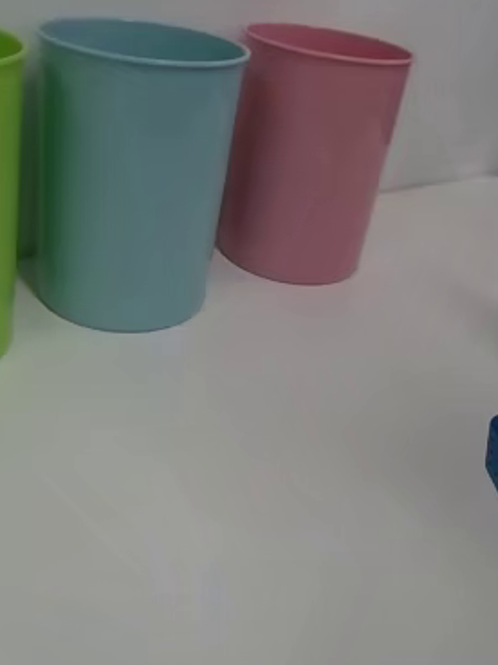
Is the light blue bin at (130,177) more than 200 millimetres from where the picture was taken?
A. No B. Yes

B

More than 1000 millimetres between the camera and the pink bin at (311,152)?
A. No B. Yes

A

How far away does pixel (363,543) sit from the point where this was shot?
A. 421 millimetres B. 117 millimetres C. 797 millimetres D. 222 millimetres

A

